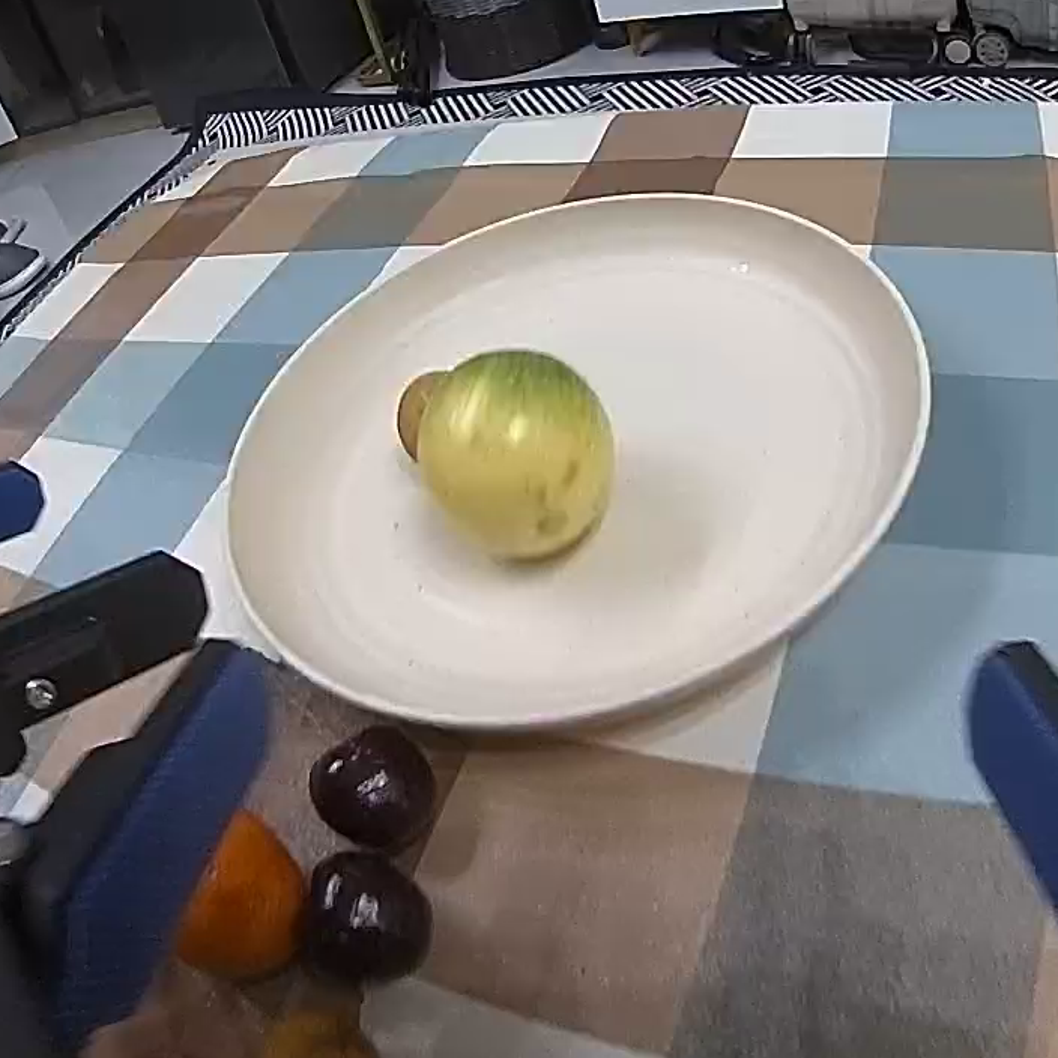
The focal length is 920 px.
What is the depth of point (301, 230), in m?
0.458
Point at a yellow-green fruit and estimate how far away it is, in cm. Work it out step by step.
Pixel: (514, 433)
Opposite edges: (445, 377), (593, 525)
Size in pixels = √((593 - 445)² + (525 - 377)²) = 209 px
True size ≈ 5.6 cm
Distance from the camera = focal length · true size / size in pixels = 920 · 5.6 / 209 = 24.7 cm
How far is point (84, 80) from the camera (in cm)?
255.8
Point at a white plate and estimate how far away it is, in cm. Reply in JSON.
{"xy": [756, 365], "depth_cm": 29.3}
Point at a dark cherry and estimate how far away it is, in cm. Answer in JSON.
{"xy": [371, 786], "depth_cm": 19.5}
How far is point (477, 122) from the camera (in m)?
0.506
